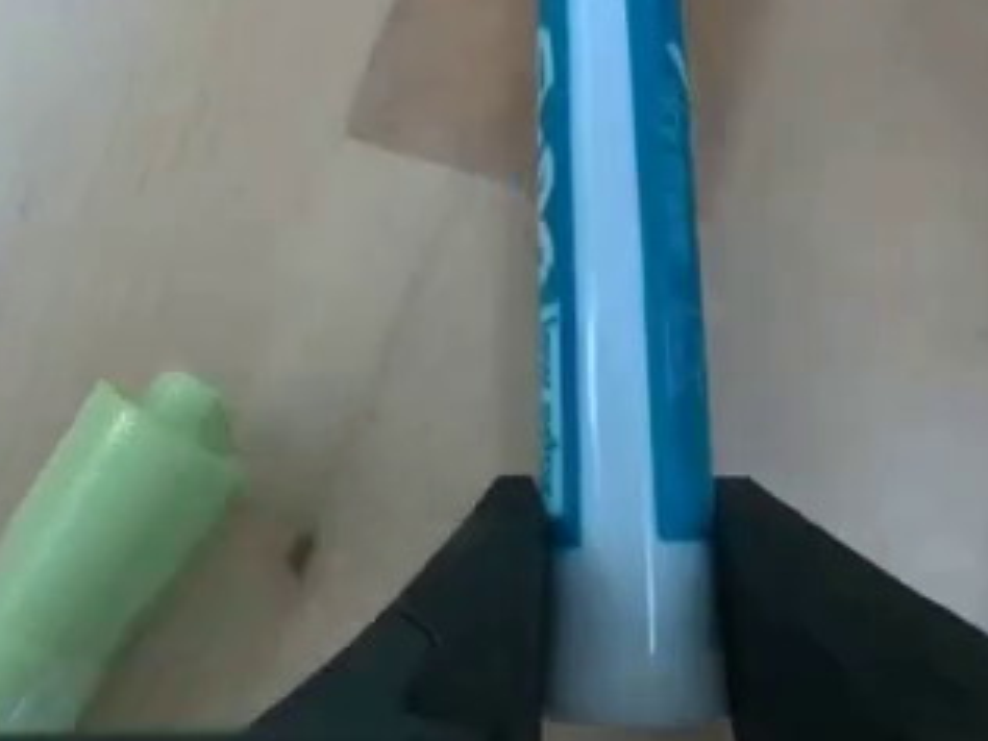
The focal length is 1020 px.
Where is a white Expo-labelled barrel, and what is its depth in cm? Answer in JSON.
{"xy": [626, 307], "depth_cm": 9.8}
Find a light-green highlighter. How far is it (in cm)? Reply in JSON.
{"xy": [60, 567], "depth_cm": 10.1}
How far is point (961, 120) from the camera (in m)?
0.130
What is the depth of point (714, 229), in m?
0.126
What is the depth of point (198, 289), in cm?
12.5
